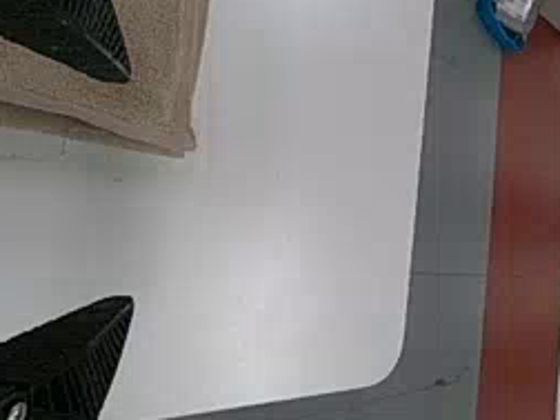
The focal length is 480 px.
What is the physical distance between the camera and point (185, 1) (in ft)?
0.94

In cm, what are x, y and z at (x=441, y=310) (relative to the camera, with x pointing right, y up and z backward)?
(61.6, -38.1, -181.7)

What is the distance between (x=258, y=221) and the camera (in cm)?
33.5

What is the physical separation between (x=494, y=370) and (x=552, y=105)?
4.527 feet

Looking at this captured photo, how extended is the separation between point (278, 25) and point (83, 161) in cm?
16.7

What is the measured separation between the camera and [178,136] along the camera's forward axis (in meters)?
0.28

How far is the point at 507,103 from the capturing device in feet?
6.92

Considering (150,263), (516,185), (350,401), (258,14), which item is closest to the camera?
(150,263)

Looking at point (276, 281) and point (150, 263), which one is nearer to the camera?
point (150, 263)

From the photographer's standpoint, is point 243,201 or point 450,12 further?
point 450,12

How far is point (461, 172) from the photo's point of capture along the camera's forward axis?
1.88 m

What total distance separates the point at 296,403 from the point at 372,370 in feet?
3.53

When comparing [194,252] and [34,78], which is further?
[194,252]

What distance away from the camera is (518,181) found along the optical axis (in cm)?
218.7

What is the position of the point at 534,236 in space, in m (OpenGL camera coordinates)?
(1.259, -0.133, -2.299)

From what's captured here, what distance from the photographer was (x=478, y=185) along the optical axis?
1962 mm

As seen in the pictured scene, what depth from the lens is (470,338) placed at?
1.95 m

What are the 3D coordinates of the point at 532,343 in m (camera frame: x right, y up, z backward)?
(1.244, -0.659, -2.313)

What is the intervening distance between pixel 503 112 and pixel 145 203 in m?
2.14

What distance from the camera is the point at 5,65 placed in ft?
0.76

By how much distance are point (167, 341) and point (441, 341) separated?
1732mm

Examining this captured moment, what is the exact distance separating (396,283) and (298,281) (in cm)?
11.1

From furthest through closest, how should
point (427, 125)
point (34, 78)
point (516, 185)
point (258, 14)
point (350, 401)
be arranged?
point (516, 185), point (427, 125), point (350, 401), point (258, 14), point (34, 78)
